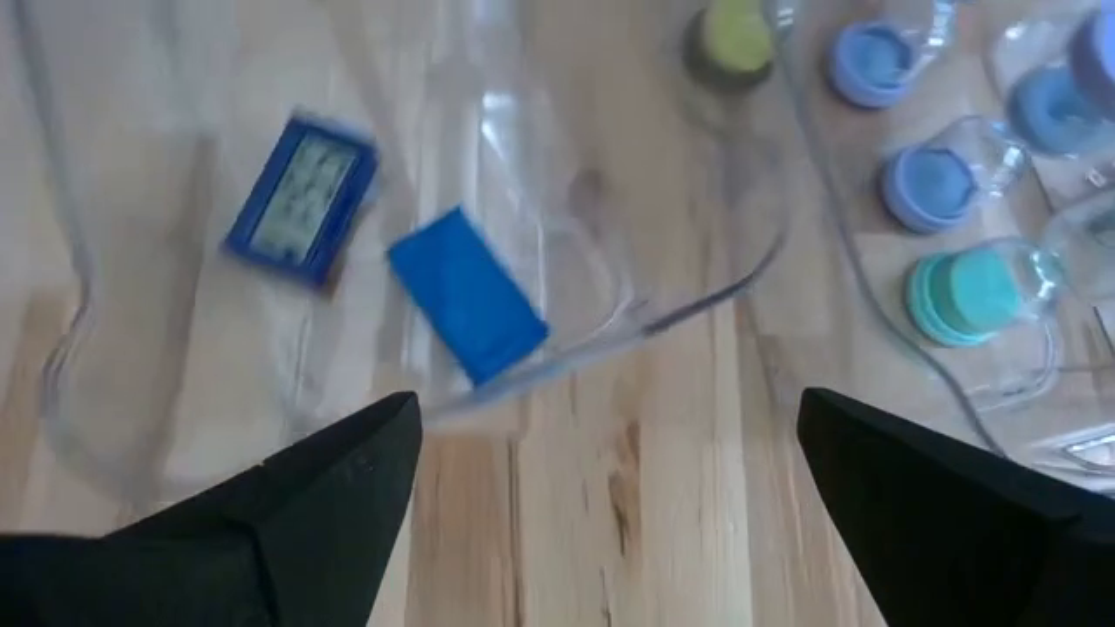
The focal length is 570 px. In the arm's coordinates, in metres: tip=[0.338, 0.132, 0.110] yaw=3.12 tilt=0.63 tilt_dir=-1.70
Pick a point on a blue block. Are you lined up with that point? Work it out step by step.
Blue block: pixel (471, 298)
Spot straight below the gripper: (571, 440)
Offset right in the image ≈ -0.040 m
Offset up in the image ≈ 0.050 m
Image right, in the arm's axes = (cos(yaw), sin(yaw)) = (cos(3.12), sin(3.12)) = (-1.000, 0.022)
Image up, in the arm's axes = (-sin(yaw), cos(yaw)) = (-0.022, -1.000)
Move = offset right × image right + offset up × image up = -0.040 × (-1.000, 0.022) + 0.050 × (-0.022, -1.000) = (0.039, -0.051) m
New position = tip + move = (0.338, 0.132) + (0.039, -0.051) = (0.377, 0.081) m
Distance to move = √(0.039² + (-0.051)²) = 0.064 m
Lined up (within 0.02 m)? 0.064 ≥ 0.02, so no
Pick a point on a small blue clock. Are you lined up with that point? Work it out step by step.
Small blue clock: pixel (288, 235)
Spot straight below the gripper: (571, 440)
Offset right in the image ≈ -0.109 m
Offset up in the image ≈ 0.072 m
Image right, in the arm's axes = (cos(yaw), sin(yaw)) = (cos(3.12), sin(3.12)) = (-1.000, 0.022)
Image up, in the arm's axes = (-sin(yaw), cos(yaw)) = (-0.022, -1.000)
Move = offset right × image right + offset up × image up = -0.109 × (-1.000, 0.022) + 0.072 × (-0.022, -1.000) = (0.107, -0.074) m
New position = tip + move = (0.338, 0.132) + (0.107, -0.074) = (0.445, 0.058) m
Distance to move = √(0.107² + (-0.074)²) = 0.130 m
Lined up (within 0.02 m)? 0.130 ≥ 0.02, so no
